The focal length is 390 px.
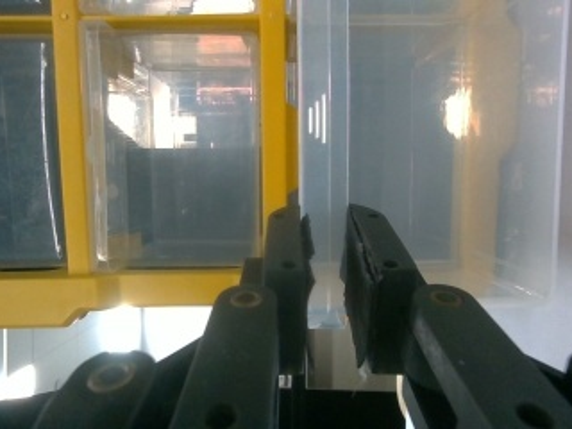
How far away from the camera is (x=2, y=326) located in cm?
18.1

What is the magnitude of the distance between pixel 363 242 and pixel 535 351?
129mm

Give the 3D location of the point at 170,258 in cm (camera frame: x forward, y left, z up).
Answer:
(19.4, 5.8, -2.2)

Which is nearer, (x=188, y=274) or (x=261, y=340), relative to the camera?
(x=261, y=340)

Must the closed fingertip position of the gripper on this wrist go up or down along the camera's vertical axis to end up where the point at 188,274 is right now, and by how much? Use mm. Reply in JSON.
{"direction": "down", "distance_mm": 21}

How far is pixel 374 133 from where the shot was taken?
0.584ft

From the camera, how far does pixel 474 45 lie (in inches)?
6.59

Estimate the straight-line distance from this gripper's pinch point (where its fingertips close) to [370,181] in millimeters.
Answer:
80

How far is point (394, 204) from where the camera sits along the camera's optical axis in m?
0.186

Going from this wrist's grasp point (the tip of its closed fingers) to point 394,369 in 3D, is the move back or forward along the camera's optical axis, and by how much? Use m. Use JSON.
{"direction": "back", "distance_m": 0.036}

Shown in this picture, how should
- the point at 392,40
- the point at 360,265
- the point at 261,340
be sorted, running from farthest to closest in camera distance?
1. the point at 392,40
2. the point at 360,265
3. the point at 261,340

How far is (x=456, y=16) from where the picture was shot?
16.5cm

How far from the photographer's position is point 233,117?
19.0 centimetres

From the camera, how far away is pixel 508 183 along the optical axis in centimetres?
16.9

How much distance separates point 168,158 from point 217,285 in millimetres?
67

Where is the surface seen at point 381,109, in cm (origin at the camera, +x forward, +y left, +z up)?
(17.6, -4.3, 4.7)

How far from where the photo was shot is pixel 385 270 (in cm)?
7.4

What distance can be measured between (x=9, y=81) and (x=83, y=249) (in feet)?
0.287

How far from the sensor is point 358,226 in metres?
0.091

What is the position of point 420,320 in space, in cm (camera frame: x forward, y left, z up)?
(6.7, -2.3, -1.8)

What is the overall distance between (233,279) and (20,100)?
13.3 cm

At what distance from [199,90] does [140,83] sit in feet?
0.094

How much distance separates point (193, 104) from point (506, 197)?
151mm

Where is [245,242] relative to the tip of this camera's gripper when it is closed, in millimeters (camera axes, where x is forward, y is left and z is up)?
(82, 30, -6)

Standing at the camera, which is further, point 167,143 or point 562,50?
point 167,143

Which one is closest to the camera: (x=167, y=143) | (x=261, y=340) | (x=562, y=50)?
(x=261, y=340)
